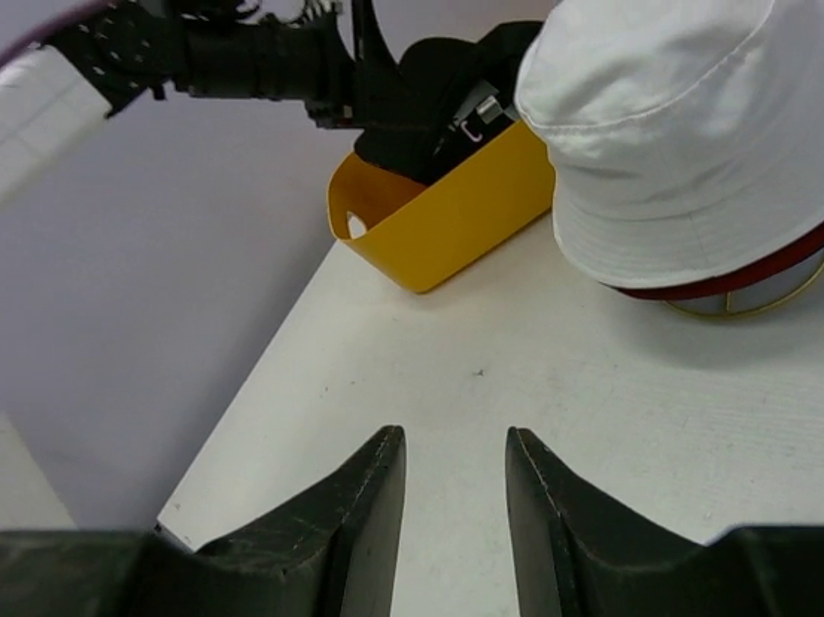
A horizontal line sweeps up the photo from the bottom edge. Which of the round white cloth bucket hat near (698, 119) or the maroon bucket hat near (742, 274) does it touch first? -> the maroon bucket hat
Would the maroon bucket hat near (742, 274) be in the half of this photo touching the neighbouring image if the neighbour went on the left? -> no
Which vertical rule-of-thirds line is the round white cloth bucket hat near (698, 119) farther from: right or left? -> left
